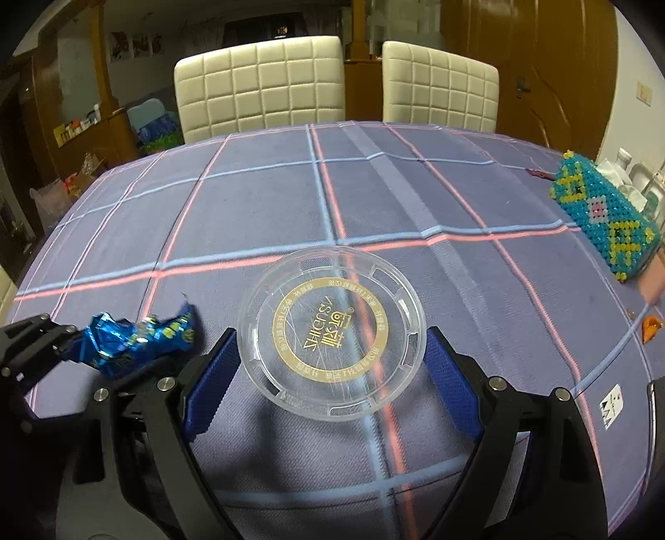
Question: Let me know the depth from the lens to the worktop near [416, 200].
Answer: It's about 250 millimetres away.

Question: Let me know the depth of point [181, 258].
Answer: It's about 194 millimetres away.

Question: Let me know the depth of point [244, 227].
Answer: It's about 220 millimetres away.

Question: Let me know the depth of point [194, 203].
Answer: It's about 253 millimetres away.

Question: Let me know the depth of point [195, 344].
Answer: It's about 142 millimetres away.

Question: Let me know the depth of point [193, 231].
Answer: It's about 219 millimetres away.

